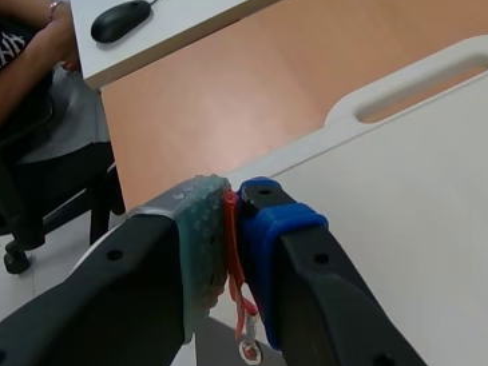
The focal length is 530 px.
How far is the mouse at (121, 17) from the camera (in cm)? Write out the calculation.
Real size ~ 10.1 cm
Endpoints: (93, 38), (144, 1)
Size in the image = sqrt((144 - 93)**2 + (38 - 1)**2) = 63 px
Distance = focal length * real size / size in the image = 530 * 10.1 / 63 = 85.0 cm
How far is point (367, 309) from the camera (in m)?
0.075
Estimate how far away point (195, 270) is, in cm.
11.1
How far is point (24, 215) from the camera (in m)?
1.075
